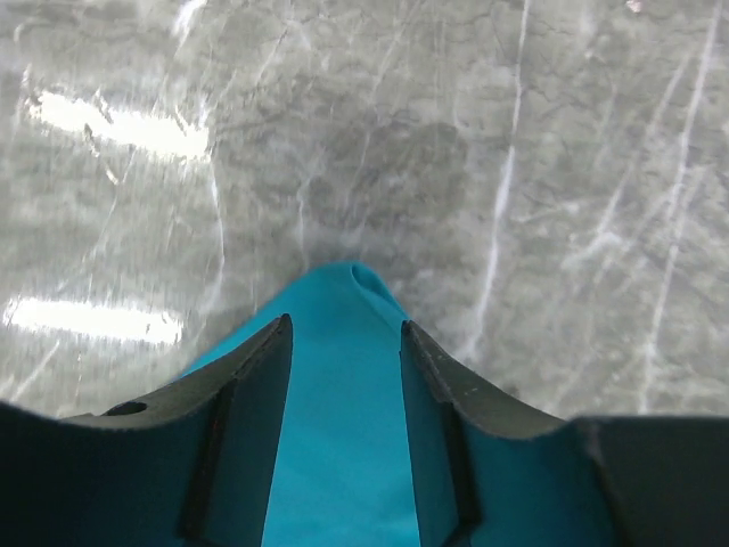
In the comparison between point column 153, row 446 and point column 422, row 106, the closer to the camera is point column 153, row 446.
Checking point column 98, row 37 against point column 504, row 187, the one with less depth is point column 98, row 37.
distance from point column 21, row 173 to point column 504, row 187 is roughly 19.2 cm
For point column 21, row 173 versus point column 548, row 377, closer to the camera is point column 21, row 173.
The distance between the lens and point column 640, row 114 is 21.0 cm.
